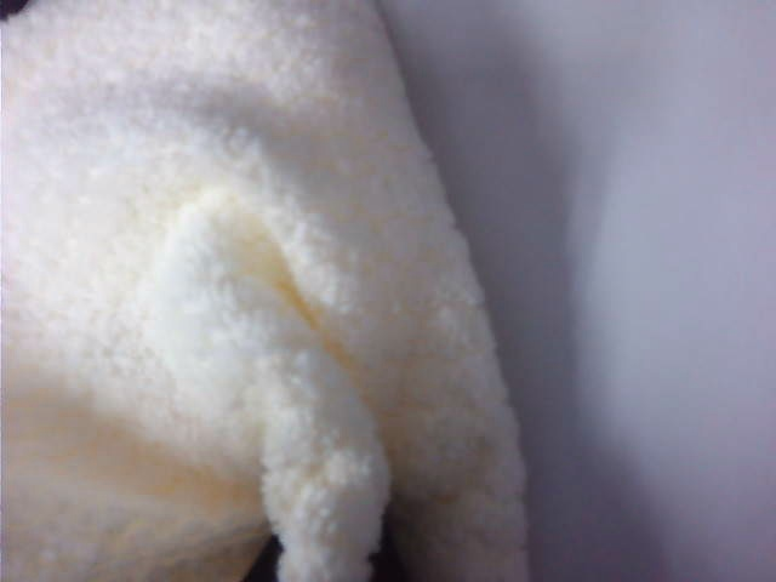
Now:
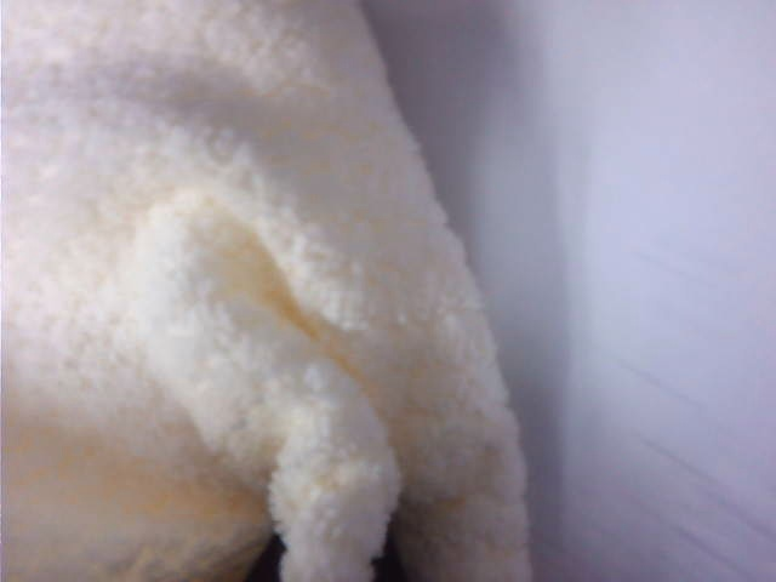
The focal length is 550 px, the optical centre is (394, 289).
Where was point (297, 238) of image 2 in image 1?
moved
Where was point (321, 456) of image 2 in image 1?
moved
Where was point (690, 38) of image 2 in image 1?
out of view
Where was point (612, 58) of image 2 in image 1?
out of view
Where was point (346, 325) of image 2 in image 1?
moved
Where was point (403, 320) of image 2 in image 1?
moved
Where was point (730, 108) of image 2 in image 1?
out of view
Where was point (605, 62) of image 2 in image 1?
out of view
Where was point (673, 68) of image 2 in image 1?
out of view
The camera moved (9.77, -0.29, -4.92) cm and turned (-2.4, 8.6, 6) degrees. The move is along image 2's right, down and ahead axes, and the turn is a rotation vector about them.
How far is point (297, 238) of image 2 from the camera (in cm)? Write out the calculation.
Match in image 1: it moved, so can't triangulate
Depth ~ 9.7 cm
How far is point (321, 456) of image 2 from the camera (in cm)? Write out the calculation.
Match in image 1: it moved, so can't triangulate
Depth ~ 8.8 cm
